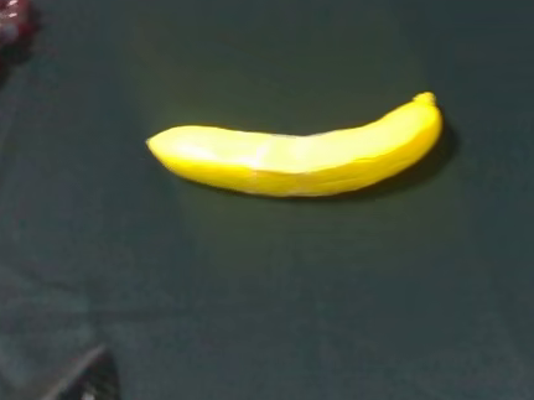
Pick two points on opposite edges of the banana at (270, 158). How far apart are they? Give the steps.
True size ≈ 17.0 cm
Edge pixels: (171, 172), (439, 135)
Size in pixels = sqrt((439 - 171)^2 + (172 - 135)^2) = 271 px
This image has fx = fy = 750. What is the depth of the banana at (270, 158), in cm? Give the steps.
Distance from the camera = focal length * true size / size in pixels = 750 * 17.0 / 271 = 47.0 cm
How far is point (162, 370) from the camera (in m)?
0.401
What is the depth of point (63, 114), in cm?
53.0
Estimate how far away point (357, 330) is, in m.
0.414
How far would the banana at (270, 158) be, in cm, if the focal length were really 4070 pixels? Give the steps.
Distance from the camera = focal length * true size / size in pixels = 4070 * 17.0 / 271 = 255.3 cm
